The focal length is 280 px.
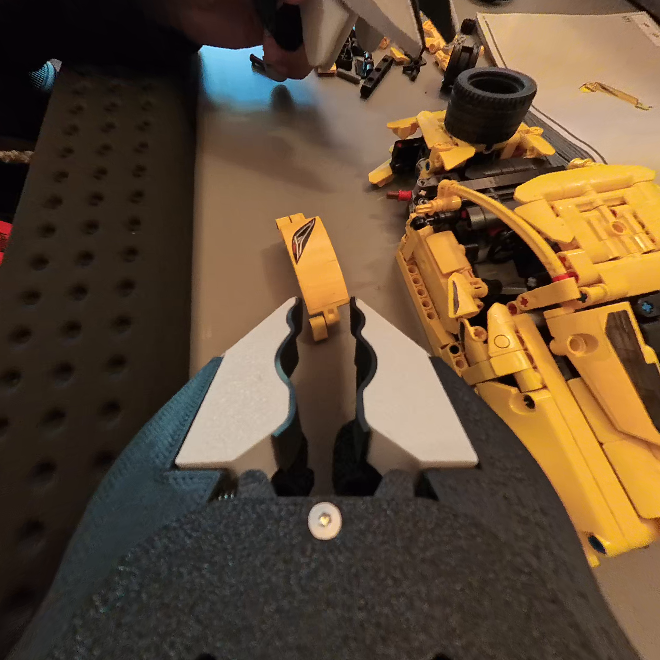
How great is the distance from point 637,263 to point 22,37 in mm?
379

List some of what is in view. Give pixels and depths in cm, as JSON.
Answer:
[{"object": "yellow car", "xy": [557, 321], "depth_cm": 11.0}]

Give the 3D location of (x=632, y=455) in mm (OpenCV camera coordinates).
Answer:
(107, 44, 98)

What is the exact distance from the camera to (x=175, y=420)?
0.072 m

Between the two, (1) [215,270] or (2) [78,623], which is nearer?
(2) [78,623]

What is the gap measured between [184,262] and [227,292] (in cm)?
3.1

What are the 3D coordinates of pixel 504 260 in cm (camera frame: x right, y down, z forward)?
(9.7, -3.9, 15.4)

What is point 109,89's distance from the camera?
0.204 m

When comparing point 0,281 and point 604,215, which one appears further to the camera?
point 0,281

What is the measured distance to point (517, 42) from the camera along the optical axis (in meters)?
0.270

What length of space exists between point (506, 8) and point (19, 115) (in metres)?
0.470

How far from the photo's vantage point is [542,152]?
0.157 metres

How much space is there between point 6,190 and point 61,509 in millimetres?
220

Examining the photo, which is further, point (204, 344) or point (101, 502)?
point (204, 344)

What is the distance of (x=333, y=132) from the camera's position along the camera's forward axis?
22.6cm

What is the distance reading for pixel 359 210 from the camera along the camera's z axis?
0.199 metres

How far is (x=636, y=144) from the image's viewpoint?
0.203 m

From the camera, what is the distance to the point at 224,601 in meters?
0.041
